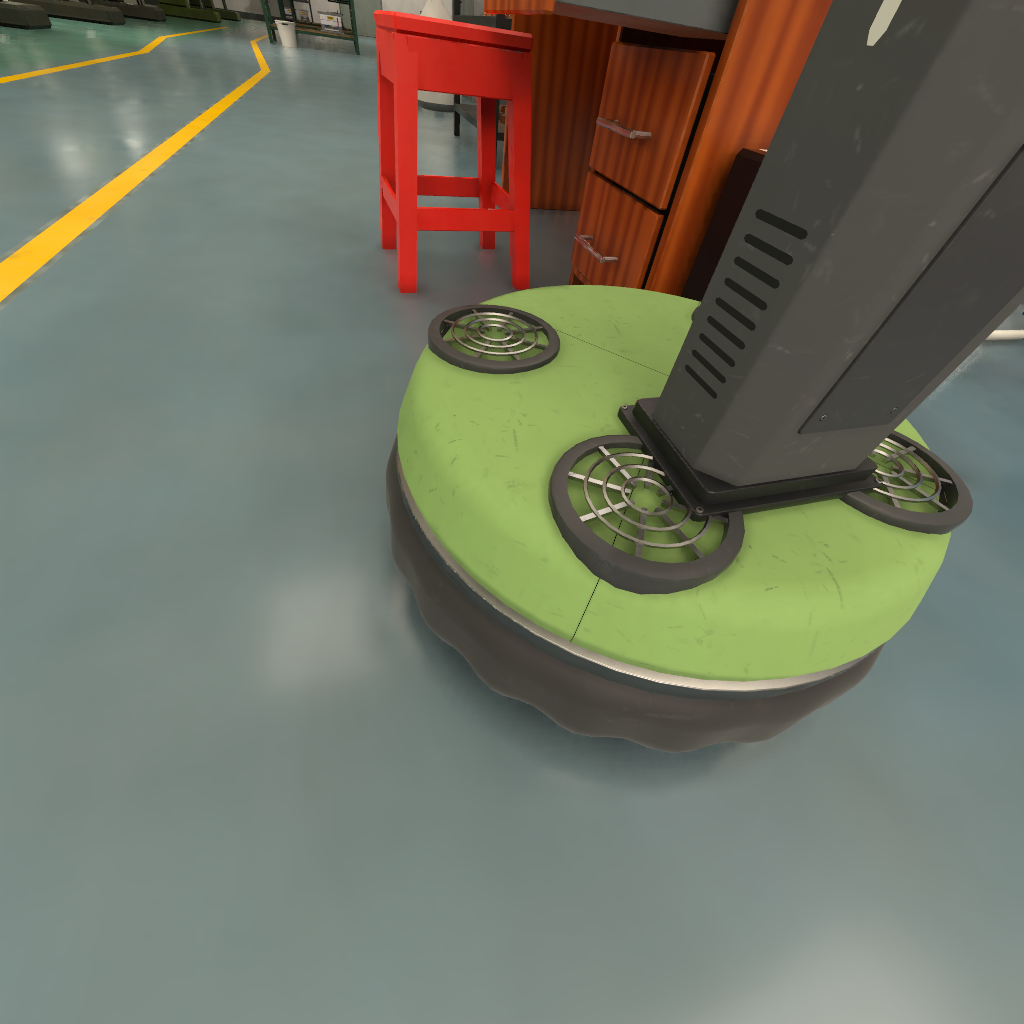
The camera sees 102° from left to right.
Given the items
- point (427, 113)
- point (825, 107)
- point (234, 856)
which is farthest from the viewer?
point (427, 113)

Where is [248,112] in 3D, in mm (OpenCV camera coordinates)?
(-1567, -2375, 2427)

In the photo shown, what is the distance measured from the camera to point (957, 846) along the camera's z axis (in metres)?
0.379

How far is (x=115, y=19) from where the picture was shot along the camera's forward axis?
5.665 meters

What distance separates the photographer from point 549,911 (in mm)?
322

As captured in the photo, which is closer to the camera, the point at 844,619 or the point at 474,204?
the point at 844,619

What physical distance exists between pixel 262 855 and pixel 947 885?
1.920 feet

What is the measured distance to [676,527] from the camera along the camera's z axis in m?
0.269

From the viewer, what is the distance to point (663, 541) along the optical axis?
0.271 metres

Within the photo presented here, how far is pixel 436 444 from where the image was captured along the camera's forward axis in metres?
0.323

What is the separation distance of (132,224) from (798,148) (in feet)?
5.399

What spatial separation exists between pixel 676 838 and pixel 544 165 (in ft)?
6.663

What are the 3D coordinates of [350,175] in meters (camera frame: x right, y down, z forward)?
(-0.682, -1.421, 1.724)

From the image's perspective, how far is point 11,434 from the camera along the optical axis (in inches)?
23.12

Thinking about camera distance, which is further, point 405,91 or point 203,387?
point 405,91

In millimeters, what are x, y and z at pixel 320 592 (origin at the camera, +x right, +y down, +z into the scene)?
(-224, 94, 478)

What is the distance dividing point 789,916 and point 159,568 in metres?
0.706

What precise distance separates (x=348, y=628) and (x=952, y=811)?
2.078 ft

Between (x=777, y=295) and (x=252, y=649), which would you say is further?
(x=252, y=649)

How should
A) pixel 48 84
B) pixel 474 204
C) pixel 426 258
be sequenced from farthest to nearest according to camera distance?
1. pixel 48 84
2. pixel 474 204
3. pixel 426 258

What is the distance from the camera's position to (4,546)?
0.474m

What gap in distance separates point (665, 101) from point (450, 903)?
1.112 m

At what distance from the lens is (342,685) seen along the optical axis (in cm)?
41.4
